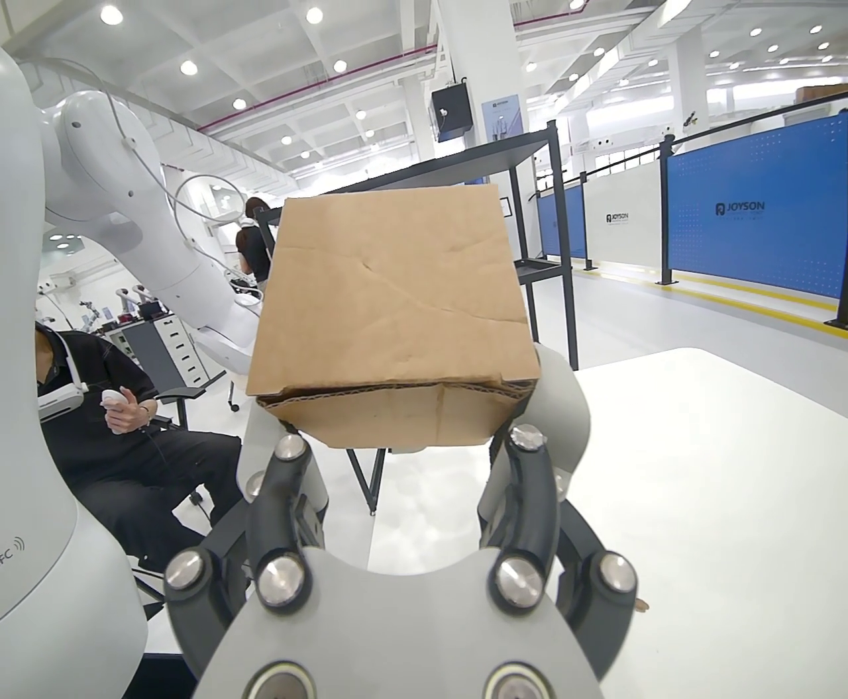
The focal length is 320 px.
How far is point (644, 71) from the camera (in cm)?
449.0
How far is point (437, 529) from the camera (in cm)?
36.6
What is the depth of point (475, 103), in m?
3.41
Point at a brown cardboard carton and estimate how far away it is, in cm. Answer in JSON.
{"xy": [395, 333], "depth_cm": 8.8}
